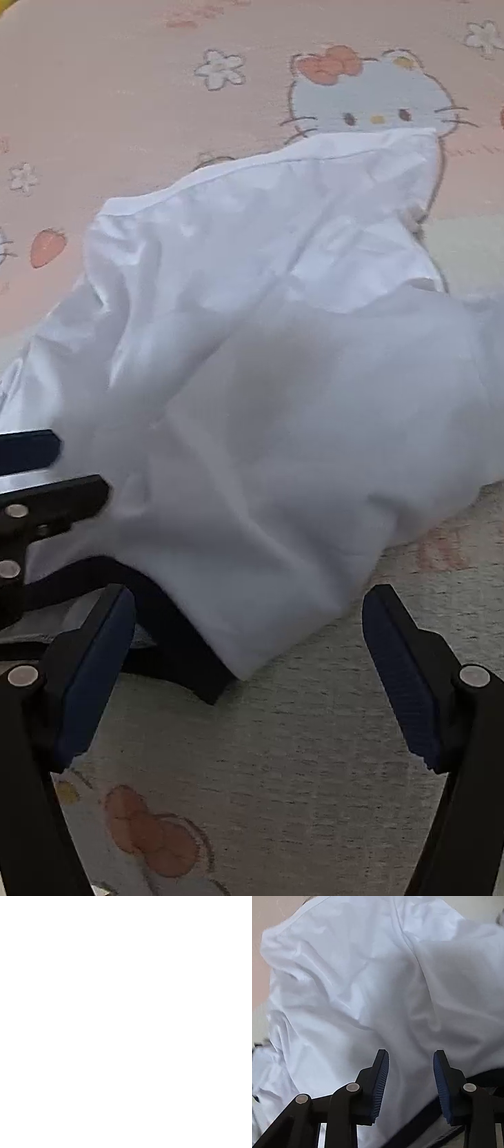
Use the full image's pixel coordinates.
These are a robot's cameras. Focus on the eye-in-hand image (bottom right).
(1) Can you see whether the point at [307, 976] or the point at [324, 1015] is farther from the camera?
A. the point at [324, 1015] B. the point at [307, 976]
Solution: B
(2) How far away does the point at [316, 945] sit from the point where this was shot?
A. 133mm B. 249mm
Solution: B
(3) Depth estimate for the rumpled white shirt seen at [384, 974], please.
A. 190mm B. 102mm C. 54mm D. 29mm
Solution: A
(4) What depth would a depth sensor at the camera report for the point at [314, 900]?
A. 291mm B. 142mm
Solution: A
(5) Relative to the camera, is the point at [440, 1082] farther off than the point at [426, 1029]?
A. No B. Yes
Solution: A
